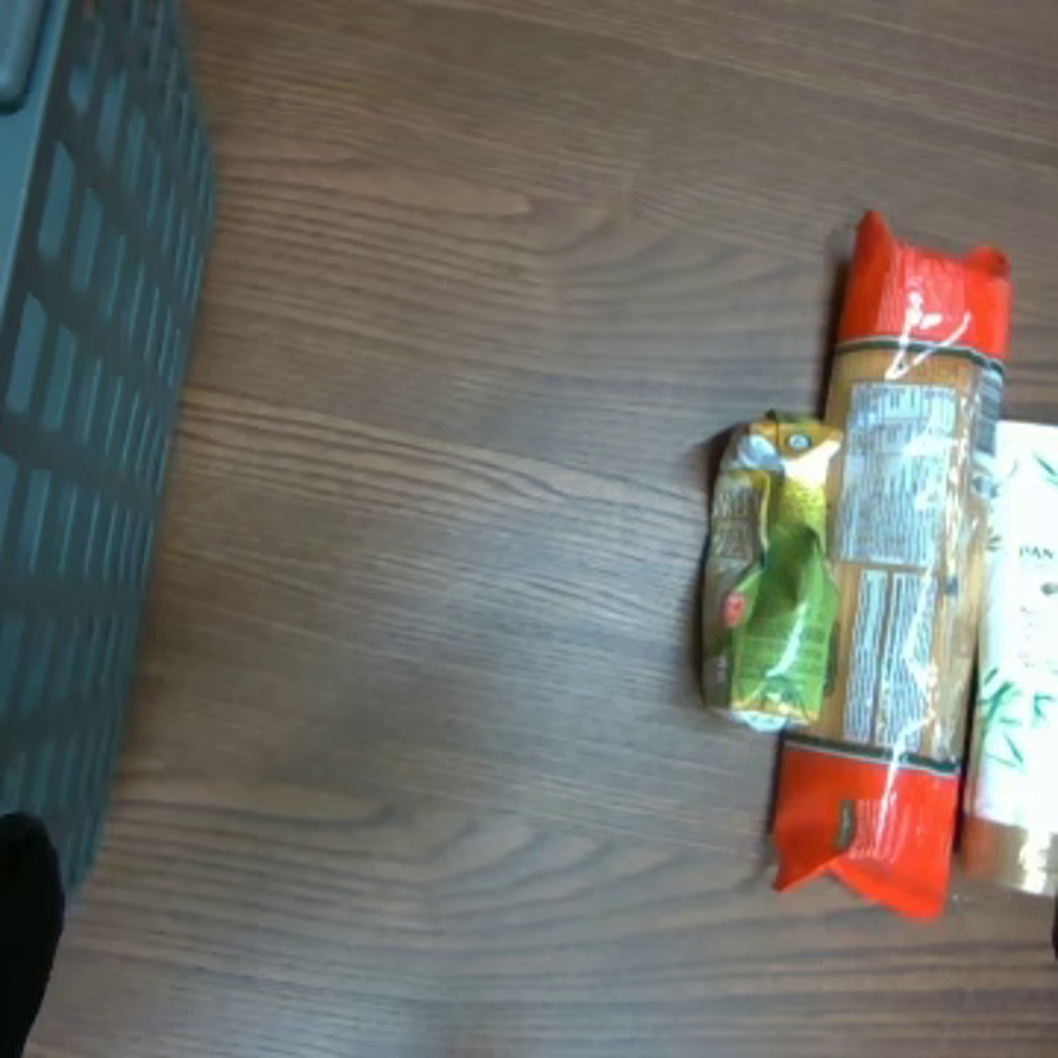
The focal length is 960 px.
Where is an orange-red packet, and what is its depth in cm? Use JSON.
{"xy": [871, 765], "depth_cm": 40.1}
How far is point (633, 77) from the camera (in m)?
0.463
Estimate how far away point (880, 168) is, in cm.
47.2
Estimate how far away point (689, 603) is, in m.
0.442
